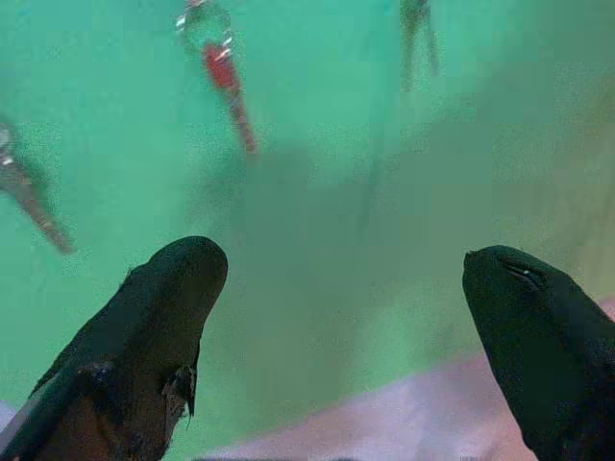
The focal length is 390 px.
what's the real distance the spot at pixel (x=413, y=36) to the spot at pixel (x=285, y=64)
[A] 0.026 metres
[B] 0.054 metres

[B]

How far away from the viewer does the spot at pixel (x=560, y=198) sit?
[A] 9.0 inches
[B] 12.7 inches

[A]

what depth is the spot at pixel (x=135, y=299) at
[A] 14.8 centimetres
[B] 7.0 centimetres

[B]

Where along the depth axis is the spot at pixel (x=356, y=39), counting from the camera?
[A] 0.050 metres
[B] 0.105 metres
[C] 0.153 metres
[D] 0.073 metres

[C]

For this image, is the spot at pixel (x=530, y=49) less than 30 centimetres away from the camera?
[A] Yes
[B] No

[A]

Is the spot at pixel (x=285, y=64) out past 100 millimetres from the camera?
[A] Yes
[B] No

[A]

